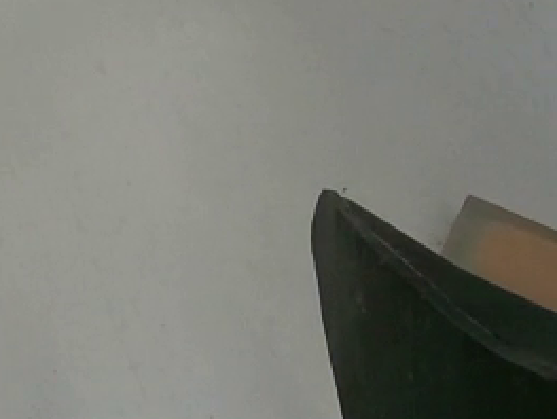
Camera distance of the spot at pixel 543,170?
approx. 35.5 cm
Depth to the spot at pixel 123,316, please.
approx. 35.0 cm
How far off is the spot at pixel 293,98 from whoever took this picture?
approx. 37.3 cm
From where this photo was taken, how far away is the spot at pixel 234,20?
approx. 38.8 cm
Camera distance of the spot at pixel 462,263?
approx. 31.8 cm
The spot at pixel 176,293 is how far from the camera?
approx. 35.2 cm
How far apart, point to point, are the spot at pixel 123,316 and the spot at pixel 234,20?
approx. 14.6 cm
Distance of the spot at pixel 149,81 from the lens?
approx. 38.2 cm
